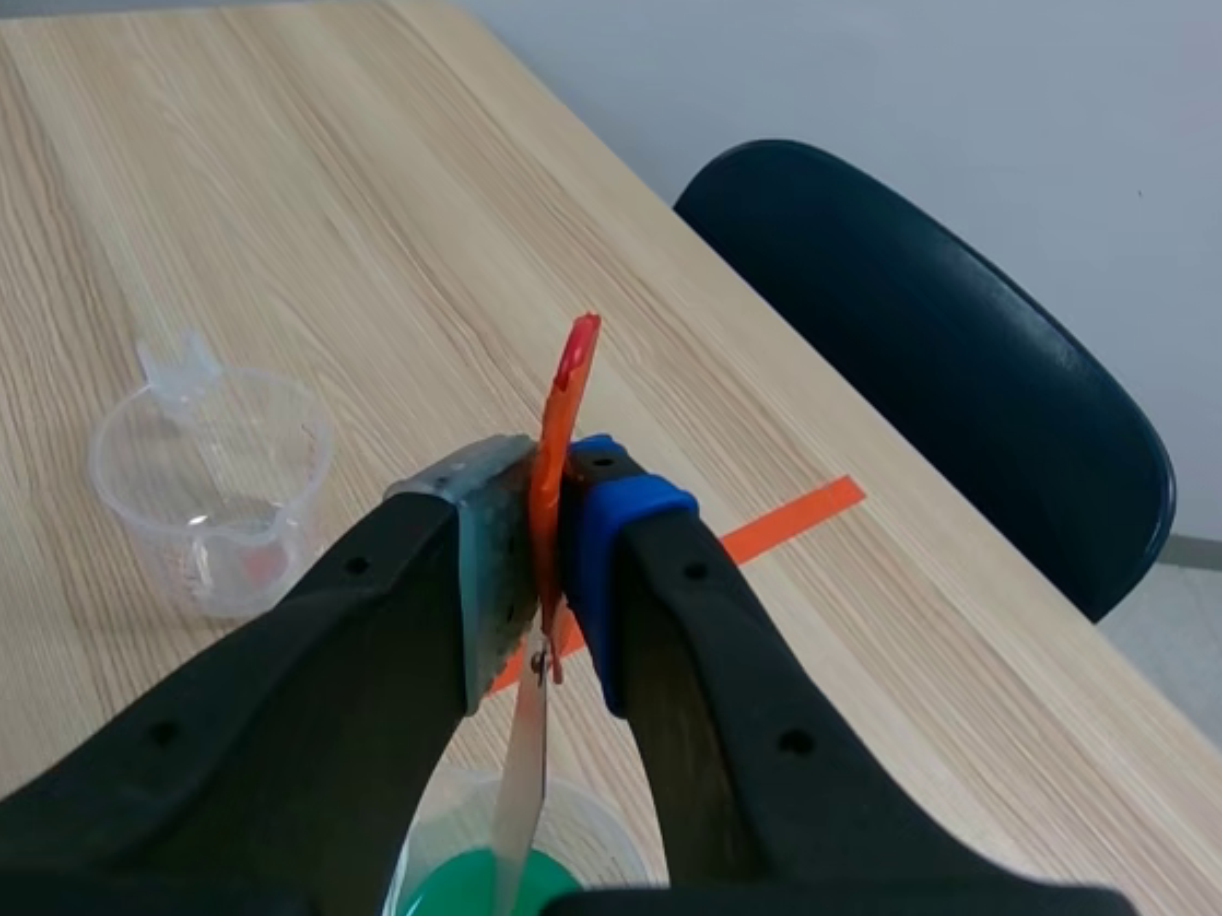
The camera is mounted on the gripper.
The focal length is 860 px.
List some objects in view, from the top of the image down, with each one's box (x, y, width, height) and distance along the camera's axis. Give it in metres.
1. dark green chair: [675, 140, 499, 481]; 0.585 m
2. clear plastic cup: [90, 337, 242, 282]; 0.442 m
3. orange strip: [490, 477, 376, 216]; 0.492 m

